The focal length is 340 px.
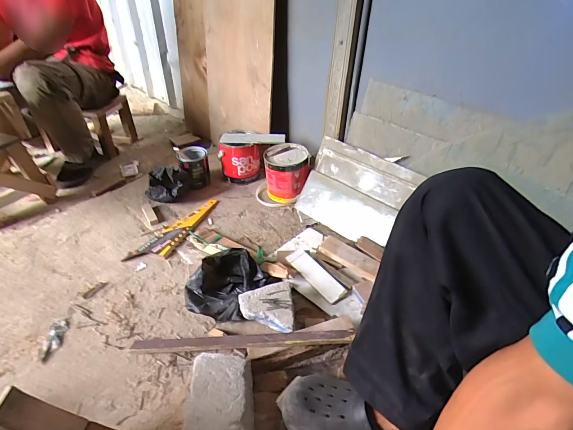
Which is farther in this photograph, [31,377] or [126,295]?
[126,295]

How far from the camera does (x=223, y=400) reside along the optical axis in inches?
23.73

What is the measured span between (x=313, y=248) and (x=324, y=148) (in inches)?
13.83

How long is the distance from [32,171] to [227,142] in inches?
25.43

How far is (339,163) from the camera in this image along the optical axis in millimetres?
1079

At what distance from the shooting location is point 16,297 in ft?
2.782

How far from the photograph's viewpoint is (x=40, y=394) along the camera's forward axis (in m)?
0.675

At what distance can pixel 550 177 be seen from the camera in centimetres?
76.4

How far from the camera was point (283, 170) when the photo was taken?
1093 mm

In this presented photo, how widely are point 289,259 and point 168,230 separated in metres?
0.399

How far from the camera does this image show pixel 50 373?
0.709m

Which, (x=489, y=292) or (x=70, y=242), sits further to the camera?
(x=70, y=242)

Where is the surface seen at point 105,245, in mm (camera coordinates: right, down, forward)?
(-540, 92, 1001)

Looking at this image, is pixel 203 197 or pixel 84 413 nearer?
pixel 84 413

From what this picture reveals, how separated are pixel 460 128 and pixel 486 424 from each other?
75.3 cm

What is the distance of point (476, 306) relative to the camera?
1.185ft

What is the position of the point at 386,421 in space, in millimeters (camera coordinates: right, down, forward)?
(166, 342, 556)

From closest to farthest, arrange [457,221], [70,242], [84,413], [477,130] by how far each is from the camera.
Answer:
[457,221], [84,413], [477,130], [70,242]

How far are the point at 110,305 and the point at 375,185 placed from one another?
789mm

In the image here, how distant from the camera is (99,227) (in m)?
1.056

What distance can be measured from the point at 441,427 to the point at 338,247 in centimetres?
57.6

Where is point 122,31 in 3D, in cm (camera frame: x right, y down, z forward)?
(-83.8, -93.9, 171.6)

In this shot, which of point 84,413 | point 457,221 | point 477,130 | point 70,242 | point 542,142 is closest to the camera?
point 457,221
